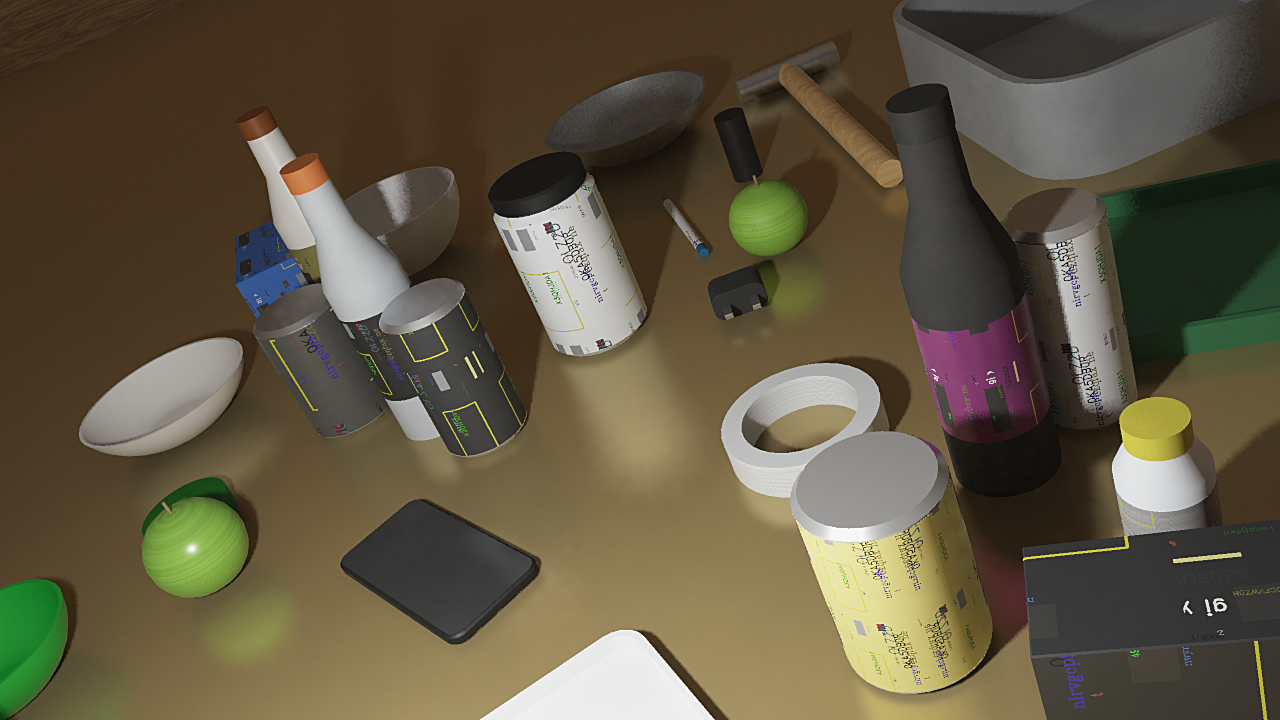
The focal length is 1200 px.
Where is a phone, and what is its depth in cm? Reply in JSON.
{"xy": [439, 570], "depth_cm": 78.0}
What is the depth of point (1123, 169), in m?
0.901
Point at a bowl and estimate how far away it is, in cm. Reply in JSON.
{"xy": [628, 118], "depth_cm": 133.0}
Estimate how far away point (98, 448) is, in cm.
104.1
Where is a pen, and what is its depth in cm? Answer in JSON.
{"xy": [686, 227], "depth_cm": 106.2}
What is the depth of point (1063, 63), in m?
1.076
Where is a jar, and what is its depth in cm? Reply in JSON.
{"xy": [568, 253], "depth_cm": 89.9}
